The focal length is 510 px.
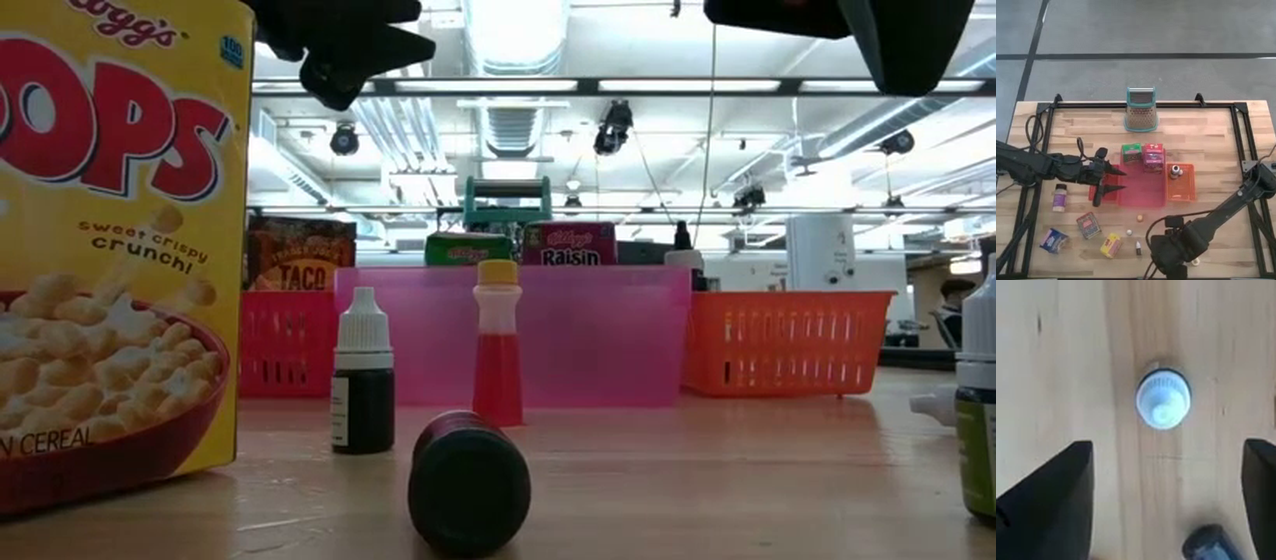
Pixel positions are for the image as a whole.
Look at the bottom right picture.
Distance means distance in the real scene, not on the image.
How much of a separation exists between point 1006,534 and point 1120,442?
139 mm

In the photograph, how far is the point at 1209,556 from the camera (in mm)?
197

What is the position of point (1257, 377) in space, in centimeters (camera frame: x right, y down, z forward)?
(4.7, -1.6, 19.5)

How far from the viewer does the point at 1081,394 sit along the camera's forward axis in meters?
0.202

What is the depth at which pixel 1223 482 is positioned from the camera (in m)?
0.207

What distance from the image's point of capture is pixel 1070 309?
194 mm

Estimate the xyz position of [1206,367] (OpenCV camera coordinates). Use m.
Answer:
(0.027, -0.021, 0.196)

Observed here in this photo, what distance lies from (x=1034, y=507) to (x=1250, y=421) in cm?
13.8

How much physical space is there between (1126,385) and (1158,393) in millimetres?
40

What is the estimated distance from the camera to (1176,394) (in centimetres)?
16.2

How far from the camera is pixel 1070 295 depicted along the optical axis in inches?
7.58

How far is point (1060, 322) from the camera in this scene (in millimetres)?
196

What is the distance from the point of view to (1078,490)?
0.087m

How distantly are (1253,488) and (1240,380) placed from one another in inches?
3.96

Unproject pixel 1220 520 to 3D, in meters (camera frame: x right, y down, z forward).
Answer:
(0.034, 0.040, 0.211)

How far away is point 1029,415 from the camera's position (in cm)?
20.6
